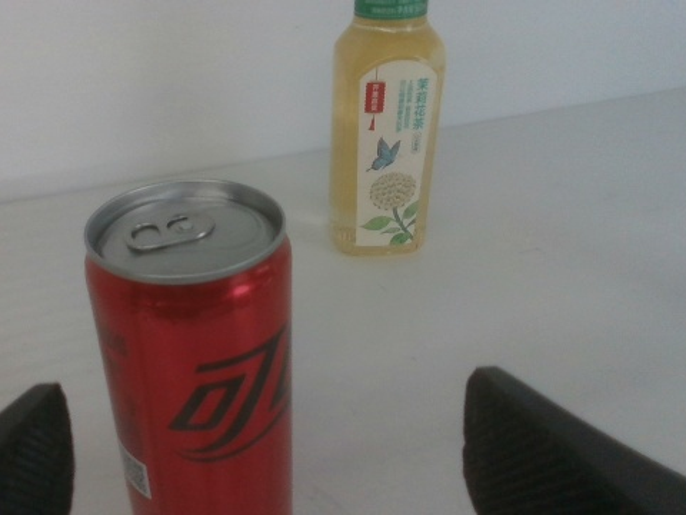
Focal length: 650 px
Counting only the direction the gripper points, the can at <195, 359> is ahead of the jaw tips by 4.5 cm.
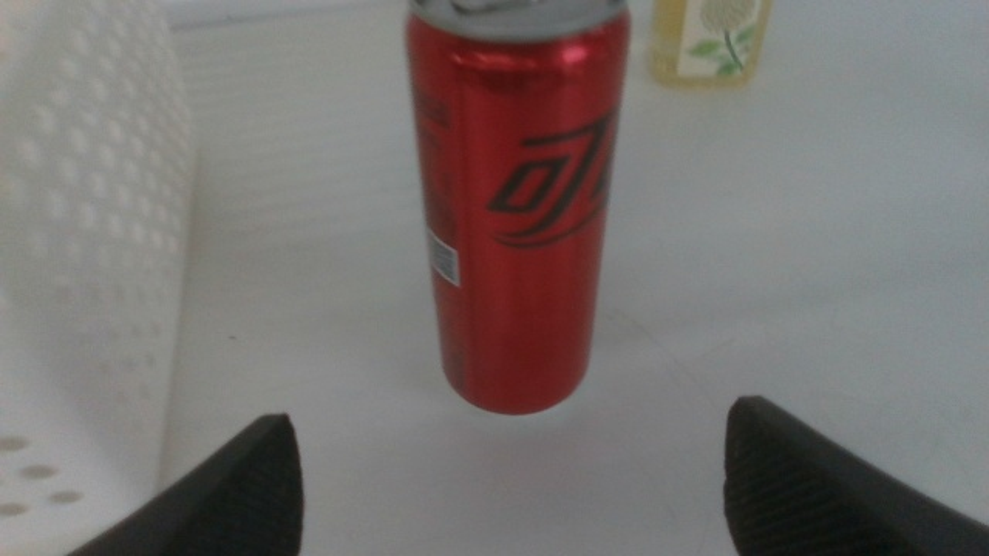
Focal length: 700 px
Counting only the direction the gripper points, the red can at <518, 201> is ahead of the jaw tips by 7.3 cm.
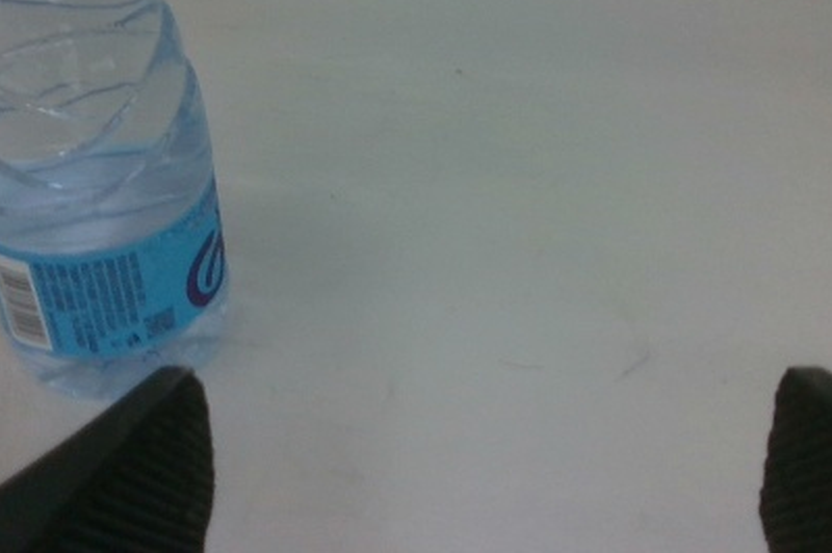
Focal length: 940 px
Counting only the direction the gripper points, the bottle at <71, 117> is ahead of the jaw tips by 11.0 cm.
